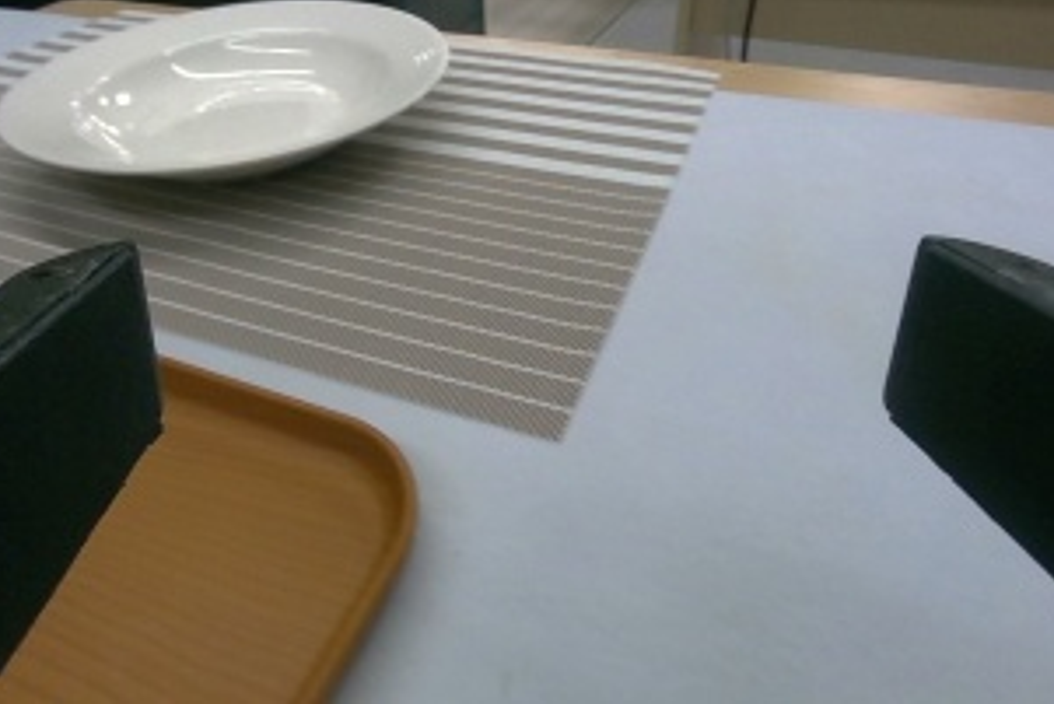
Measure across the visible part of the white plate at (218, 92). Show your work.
True span ≈ 20.2 cm
Edge pixels: (0, 133), (445, 52)
Apparent span = √((445 - 0)² + (133 - 52)²) = 452 px
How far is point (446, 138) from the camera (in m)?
0.378
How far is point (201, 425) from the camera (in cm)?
22.2
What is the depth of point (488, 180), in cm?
34.2
